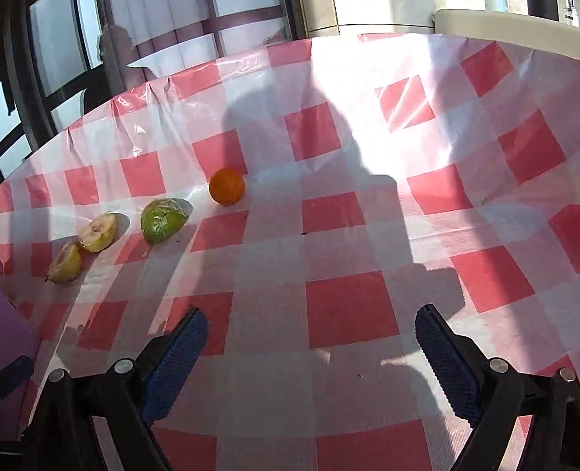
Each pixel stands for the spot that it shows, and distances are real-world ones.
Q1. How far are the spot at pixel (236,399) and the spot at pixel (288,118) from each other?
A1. 26.9 centimeters

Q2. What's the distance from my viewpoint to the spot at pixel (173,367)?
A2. 7.8 centimeters

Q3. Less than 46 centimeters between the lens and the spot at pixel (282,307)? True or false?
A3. true

